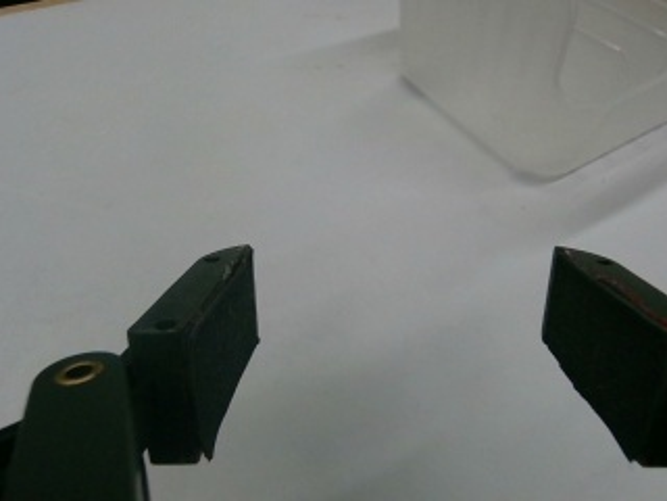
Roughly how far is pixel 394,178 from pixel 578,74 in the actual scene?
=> approx 96 millimeters
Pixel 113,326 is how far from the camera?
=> Depth: 182 millimeters.
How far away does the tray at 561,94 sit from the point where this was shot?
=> It's roughly 180 millimeters from the lens.
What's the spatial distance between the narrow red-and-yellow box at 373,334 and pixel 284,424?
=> The camera can't see the narrow red-and-yellow box from here.
